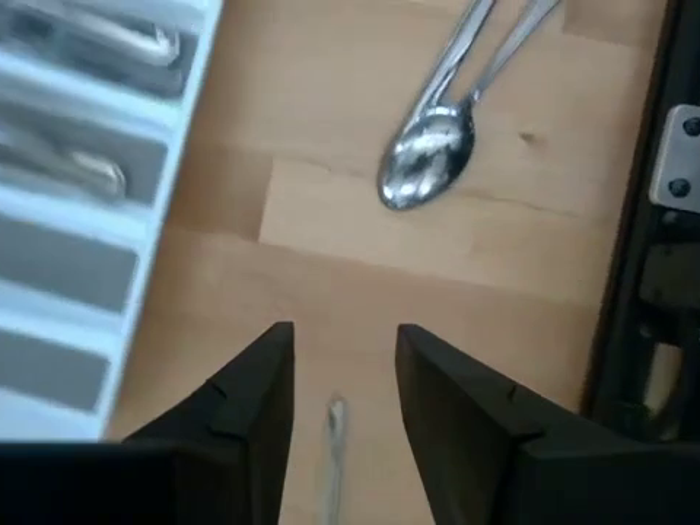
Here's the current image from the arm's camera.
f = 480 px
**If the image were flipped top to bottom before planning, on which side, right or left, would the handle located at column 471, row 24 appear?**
right

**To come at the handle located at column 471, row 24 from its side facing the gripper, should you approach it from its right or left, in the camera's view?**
left

